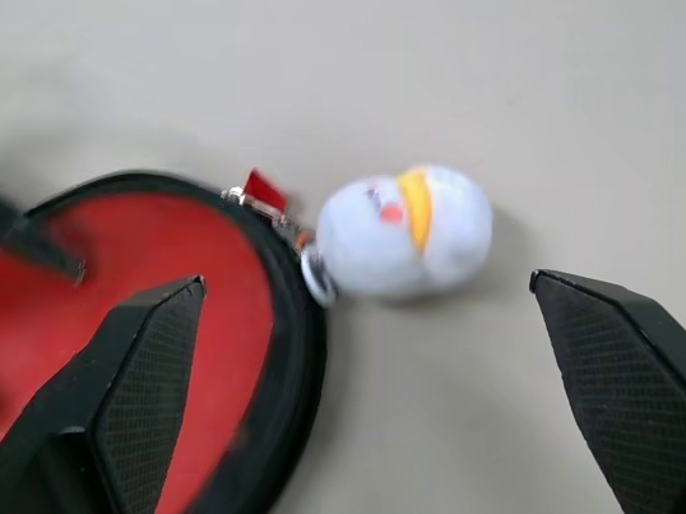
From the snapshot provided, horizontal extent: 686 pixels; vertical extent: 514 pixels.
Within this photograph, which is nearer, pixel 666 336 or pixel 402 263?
pixel 666 336

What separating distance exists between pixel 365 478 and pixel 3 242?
0.16 metres

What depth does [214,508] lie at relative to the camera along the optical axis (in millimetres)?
159

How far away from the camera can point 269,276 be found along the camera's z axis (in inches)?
7.85

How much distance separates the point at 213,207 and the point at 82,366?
0.16 meters

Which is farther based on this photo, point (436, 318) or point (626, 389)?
point (436, 318)

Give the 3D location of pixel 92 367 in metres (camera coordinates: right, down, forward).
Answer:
(-0.034, 0.015, 0.066)

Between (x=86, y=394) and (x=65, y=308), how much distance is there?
0.17 meters

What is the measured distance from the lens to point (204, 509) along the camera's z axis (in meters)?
0.16

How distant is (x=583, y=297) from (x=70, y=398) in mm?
81

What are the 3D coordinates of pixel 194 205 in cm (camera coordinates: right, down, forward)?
(-6.5, -2.2, 21.9)

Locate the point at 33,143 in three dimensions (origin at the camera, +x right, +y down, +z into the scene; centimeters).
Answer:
(-17.3, -6.3, 26.9)

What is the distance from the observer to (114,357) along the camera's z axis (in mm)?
67

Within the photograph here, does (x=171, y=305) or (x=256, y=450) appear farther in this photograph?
(x=256, y=450)

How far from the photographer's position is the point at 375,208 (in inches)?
7.42

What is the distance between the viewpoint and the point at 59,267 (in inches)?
7.89

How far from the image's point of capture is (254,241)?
208 millimetres

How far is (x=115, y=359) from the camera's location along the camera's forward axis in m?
0.07

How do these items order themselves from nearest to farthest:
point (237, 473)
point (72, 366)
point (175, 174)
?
point (72, 366)
point (237, 473)
point (175, 174)

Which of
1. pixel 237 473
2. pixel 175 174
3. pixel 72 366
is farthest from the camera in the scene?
pixel 175 174

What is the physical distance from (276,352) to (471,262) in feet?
0.26

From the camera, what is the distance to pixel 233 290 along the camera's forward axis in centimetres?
19.9

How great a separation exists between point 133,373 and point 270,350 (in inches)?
4.62
